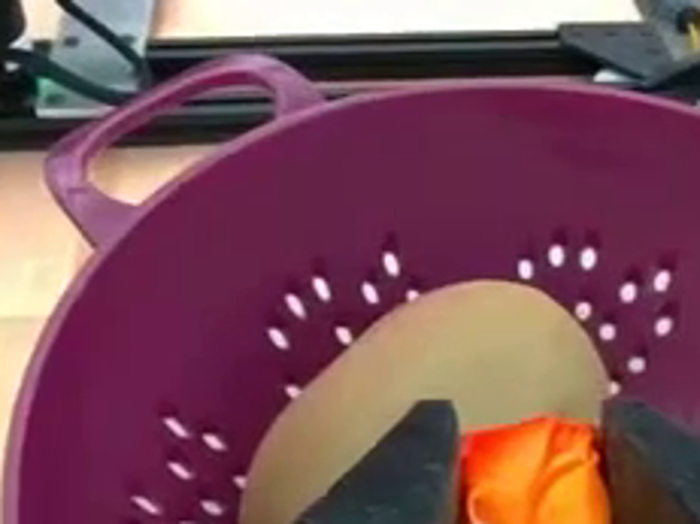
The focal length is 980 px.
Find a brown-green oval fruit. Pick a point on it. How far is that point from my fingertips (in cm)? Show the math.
Where the fingertips would meet: pixel (524, 433), depth ~ 10.9 cm
Brown-green oval fruit: pixel (440, 377), depth ~ 15.8 cm
Ahead = object depth - fingertip depth = 15.8 - 10.9 = 4.9 cm
Right of the fingertips ~ -0.9 cm
Down from the fingertips ~ -0.1 cm
Distance = sqrt(ahead**2 + right**2 + down**2) = sqrt(4.9**2 + (-0.9)**2 + (-0.1)**2) = 5.0 cm
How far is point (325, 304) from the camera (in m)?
0.189
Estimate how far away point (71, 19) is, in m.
0.554
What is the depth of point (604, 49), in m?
0.562
